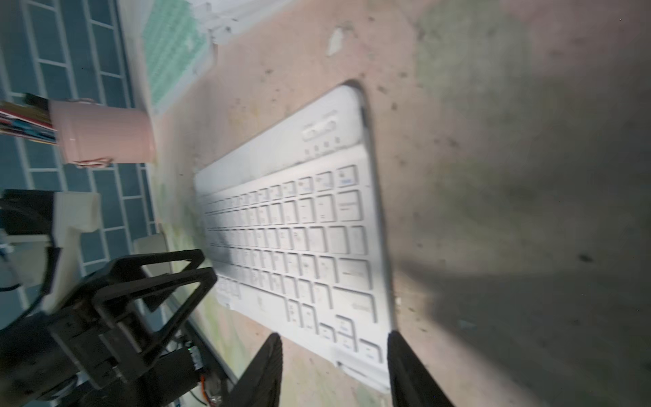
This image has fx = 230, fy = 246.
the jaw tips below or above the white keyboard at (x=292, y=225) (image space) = Below.
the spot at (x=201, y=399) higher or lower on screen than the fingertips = Lower.
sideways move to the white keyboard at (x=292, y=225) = Left by 2.6 centimetres.
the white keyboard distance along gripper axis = 7.7 centimetres.
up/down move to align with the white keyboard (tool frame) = Up by 0.7 centimetres.
